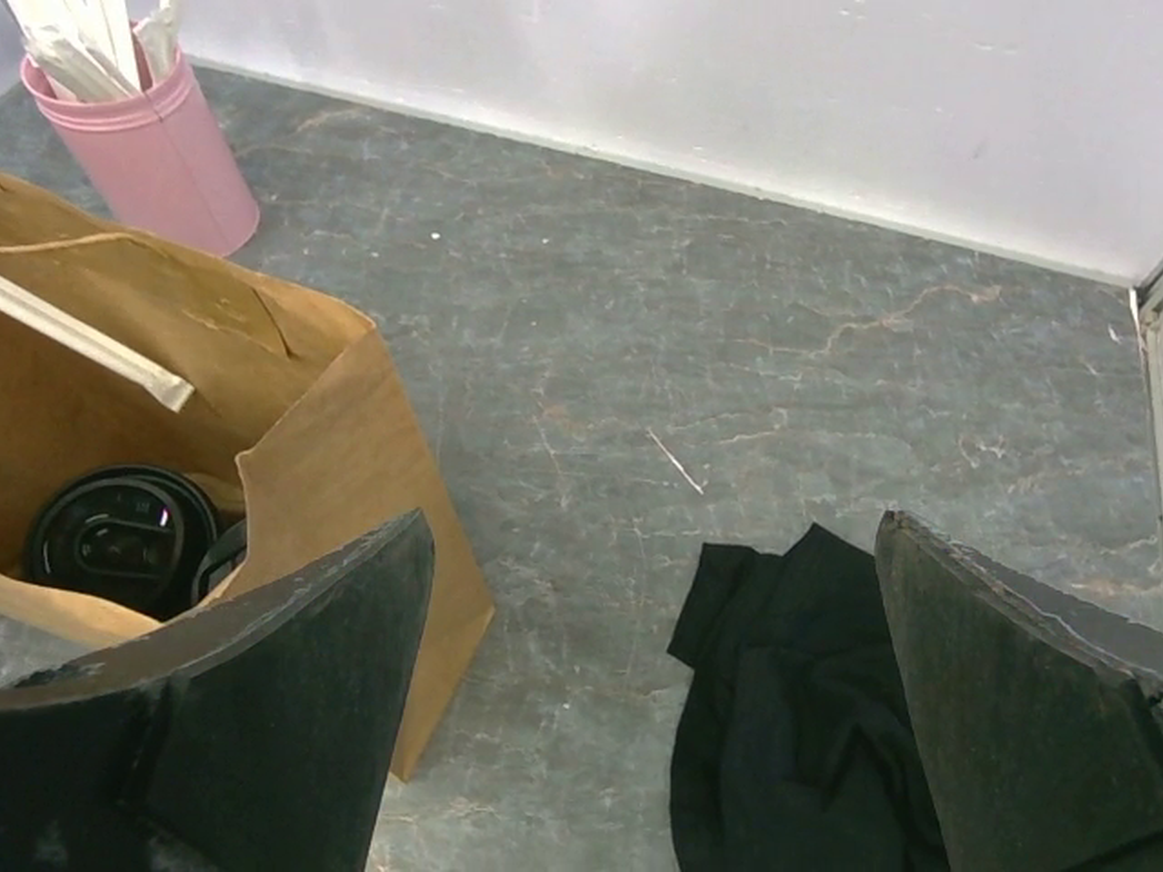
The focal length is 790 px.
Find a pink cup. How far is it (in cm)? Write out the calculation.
Pixel: (148, 146)
Edges: (92, 181), (205, 101)
Size in the image = sqrt((205 - 92)**2 + (181 - 101)**2) = 138 px
Actual size ~ 10.5 cm
Distance = focal length * actual size / size in the image = 790 * 10.5 / 138 = 60.1 cm
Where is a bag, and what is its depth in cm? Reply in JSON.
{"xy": [293, 435], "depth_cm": 24.5}
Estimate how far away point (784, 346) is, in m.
0.667
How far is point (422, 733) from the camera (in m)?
0.462
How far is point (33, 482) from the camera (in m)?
0.425
